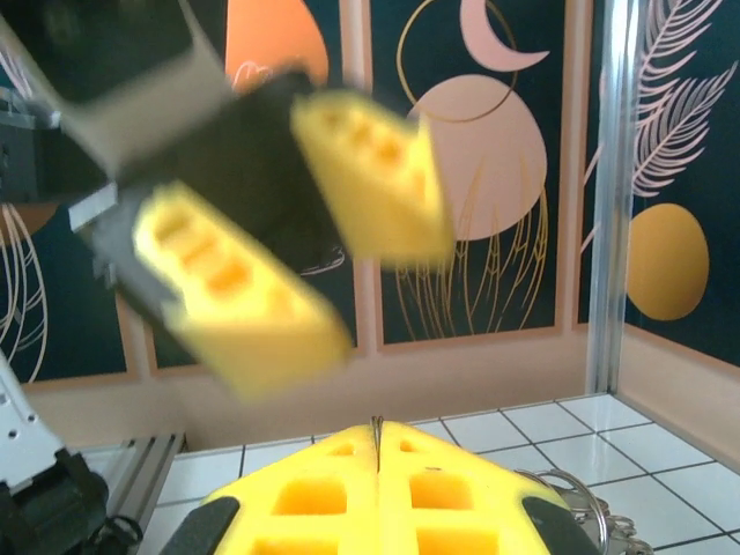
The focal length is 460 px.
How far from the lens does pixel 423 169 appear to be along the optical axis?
0.398 feet

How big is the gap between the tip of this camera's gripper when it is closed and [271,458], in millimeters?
598

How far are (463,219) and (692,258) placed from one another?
328mm

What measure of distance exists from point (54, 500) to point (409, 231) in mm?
397

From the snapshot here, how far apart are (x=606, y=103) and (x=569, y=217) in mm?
188

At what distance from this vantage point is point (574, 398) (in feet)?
2.494

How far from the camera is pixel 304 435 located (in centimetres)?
72.9

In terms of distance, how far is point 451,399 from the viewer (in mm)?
772

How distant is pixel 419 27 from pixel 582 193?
37.5 centimetres

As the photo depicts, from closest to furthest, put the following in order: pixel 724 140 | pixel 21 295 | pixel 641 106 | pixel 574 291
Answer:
pixel 724 140
pixel 21 295
pixel 641 106
pixel 574 291

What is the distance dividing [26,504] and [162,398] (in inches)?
13.84

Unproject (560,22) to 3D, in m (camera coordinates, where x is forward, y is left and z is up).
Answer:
(0.699, -0.295, 0.402)

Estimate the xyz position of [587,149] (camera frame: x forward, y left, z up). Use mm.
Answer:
(748, -360, 219)

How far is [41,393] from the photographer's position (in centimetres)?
65.9

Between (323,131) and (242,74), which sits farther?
(242,74)

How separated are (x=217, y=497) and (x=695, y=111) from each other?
0.767 metres

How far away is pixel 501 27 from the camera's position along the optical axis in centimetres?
68.3

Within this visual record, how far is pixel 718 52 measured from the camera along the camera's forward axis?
57.7 centimetres

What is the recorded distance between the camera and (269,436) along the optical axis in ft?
2.369

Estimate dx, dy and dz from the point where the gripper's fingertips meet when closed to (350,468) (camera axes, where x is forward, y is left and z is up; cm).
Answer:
(-2.1, 0.5, 0.5)

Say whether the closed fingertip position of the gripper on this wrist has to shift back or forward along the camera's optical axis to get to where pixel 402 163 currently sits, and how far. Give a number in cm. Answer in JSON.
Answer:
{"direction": "forward", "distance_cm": 3.1}

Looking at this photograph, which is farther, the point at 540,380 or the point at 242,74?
the point at 540,380

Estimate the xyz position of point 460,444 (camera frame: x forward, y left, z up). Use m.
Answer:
(0.647, -0.129, -0.230)

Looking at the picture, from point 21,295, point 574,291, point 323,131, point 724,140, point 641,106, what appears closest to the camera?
point 323,131

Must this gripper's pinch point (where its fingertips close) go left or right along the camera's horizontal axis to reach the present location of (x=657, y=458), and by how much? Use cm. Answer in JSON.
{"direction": "right", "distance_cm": 37.2}

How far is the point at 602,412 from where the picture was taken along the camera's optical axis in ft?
2.326

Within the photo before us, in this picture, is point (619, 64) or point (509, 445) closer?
point (509, 445)
